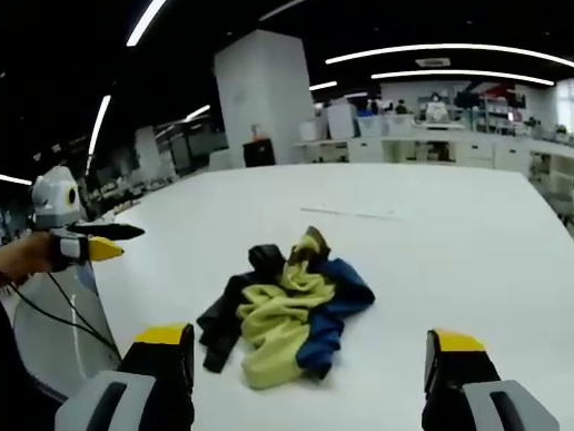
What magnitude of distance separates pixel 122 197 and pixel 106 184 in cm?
52.2

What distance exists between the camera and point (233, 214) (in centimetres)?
75.9

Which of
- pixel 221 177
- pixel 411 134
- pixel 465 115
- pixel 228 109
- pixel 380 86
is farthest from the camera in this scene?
pixel 380 86

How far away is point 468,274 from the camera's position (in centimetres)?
27.4

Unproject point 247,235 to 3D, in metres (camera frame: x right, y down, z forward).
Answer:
(-0.098, 0.049, 0.577)

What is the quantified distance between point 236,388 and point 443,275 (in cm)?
32.2

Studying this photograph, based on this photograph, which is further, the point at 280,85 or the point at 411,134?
the point at 280,85

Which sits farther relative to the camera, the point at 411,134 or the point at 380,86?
the point at 380,86

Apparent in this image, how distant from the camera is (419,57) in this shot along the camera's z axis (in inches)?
168.40

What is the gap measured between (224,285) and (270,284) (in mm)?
129

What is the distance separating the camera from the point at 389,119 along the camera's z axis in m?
2.15

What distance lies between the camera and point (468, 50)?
10.617 feet

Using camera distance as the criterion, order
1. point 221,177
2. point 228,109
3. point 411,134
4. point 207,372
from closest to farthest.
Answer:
point 207,372 < point 221,177 < point 411,134 < point 228,109

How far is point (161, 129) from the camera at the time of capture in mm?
4937

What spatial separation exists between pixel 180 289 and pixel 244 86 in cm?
322.6

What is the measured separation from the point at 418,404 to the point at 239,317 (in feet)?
0.78

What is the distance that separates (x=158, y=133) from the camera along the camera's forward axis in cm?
489.5

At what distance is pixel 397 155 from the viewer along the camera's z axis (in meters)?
2.70

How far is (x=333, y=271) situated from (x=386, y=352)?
0.414 ft

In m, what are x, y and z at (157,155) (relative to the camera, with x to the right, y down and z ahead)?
(-3.146, -1.452, 4.958)

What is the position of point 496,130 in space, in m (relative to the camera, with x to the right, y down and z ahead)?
(4.482, -1.902, 3.345)

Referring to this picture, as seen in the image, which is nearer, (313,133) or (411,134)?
(411,134)

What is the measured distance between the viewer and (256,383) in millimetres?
201
